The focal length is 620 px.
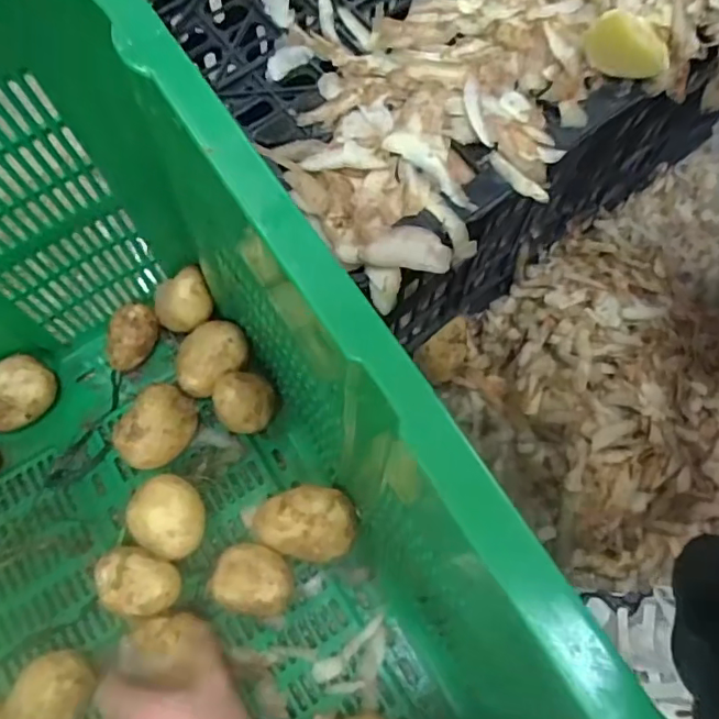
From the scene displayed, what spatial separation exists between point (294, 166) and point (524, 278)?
332 mm

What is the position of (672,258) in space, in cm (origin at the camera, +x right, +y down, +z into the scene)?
(34.5, -11.1, 67.9)

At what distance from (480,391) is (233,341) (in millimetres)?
243

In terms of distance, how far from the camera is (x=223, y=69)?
0.428 m

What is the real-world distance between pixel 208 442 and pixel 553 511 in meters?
0.339

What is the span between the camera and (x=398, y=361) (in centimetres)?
27.3

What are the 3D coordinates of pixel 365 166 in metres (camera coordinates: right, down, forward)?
(0.004, -0.123, 0.394)

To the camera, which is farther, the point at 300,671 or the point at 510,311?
the point at 510,311

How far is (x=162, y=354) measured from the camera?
63.9 cm

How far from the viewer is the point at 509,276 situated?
2.089ft

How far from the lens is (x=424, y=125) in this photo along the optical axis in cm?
40.8

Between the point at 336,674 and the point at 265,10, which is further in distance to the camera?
the point at 336,674

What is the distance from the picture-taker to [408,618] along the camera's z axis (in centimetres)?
54.4

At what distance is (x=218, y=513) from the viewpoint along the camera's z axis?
0.589 meters

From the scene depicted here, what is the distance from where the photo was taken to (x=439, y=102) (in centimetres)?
40.9

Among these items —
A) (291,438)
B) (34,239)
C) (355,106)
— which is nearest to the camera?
(355,106)

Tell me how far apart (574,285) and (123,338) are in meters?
0.447

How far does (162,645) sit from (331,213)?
37.4 cm

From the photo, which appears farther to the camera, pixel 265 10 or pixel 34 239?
pixel 34 239

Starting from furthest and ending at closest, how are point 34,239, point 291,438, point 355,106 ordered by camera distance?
1. point 291,438
2. point 34,239
3. point 355,106

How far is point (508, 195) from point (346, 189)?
0.342 feet

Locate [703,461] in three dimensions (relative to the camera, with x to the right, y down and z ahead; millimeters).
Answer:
(339, 100, 607)

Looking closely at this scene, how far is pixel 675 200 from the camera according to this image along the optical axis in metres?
0.701
